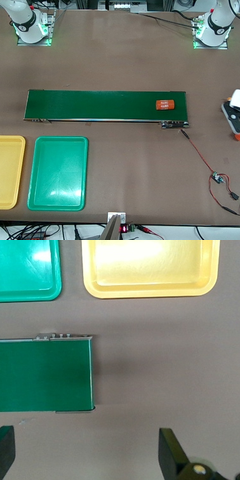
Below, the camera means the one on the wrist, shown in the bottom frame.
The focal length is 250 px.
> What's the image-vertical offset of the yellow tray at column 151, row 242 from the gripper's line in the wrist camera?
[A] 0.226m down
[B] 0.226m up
B
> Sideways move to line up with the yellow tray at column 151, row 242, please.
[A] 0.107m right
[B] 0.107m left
A
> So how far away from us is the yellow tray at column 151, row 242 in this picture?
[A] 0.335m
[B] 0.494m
B
